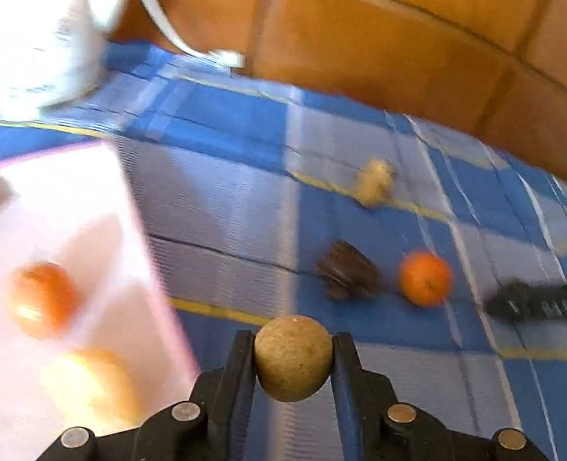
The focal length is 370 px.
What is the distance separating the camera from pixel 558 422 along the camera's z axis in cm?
20.3

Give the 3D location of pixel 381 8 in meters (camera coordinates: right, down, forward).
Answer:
(0.133, -0.308, 0.428)

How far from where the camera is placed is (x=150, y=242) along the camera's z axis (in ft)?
0.779

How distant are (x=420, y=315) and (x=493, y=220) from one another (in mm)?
207

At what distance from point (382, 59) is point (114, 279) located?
46.4 cm

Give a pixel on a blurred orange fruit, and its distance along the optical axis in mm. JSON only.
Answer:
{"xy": [43, 298], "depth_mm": 154}

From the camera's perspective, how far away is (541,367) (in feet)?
0.794

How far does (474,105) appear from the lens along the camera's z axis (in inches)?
20.55

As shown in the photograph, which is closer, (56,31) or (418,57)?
(56,31)

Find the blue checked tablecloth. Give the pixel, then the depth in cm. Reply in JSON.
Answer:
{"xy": [235, 163], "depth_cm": 32.5}

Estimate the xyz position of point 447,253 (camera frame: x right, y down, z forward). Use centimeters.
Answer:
(15.3, 2.1, 31.8)

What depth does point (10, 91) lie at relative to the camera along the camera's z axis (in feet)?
0.928

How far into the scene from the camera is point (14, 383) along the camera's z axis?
14.4 cm

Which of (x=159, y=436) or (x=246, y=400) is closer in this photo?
(x=159, y=436)

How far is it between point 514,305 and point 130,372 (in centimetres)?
27.3

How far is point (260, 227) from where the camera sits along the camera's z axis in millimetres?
277

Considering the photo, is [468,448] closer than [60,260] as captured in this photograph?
Yes

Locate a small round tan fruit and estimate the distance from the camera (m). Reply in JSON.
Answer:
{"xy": [292, 358], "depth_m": 0.105}

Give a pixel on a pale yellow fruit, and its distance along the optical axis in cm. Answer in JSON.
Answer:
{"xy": [93, 383], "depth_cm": 13.6}

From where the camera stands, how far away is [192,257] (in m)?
0.239

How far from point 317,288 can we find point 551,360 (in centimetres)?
22.9
